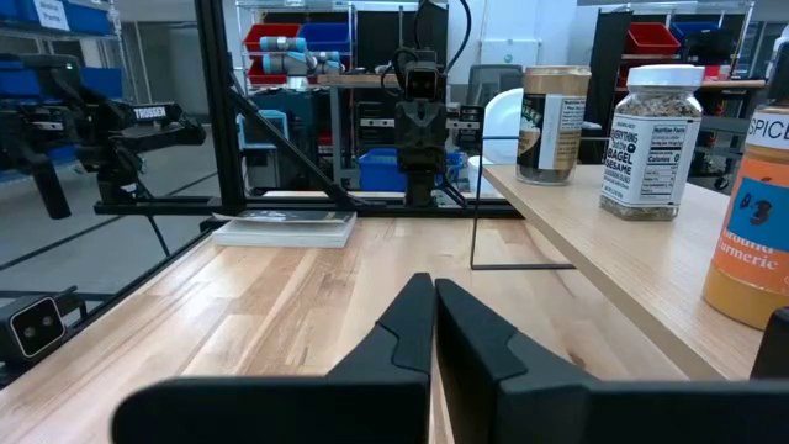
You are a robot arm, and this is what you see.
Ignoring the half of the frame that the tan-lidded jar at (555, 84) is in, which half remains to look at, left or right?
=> left
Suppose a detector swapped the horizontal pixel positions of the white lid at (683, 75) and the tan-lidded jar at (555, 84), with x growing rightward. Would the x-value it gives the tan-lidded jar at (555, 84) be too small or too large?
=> too large
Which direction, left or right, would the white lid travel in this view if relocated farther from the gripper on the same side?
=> right
